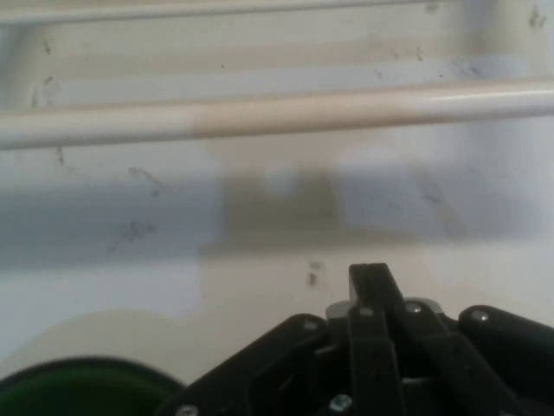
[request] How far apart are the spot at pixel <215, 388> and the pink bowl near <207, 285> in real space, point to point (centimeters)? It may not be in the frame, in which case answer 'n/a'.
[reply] n/a
[request] Locate the green bowl and estimate the distance from the camera (centimeters). It may not be in the frame, in which case answer 'n/a'.
[reply] <78, 385>, 22.3 centimetres
[request] Camera distance of the spot at pixel <343, 190> (centimeters)?
[reply] around 33.4 centimetres
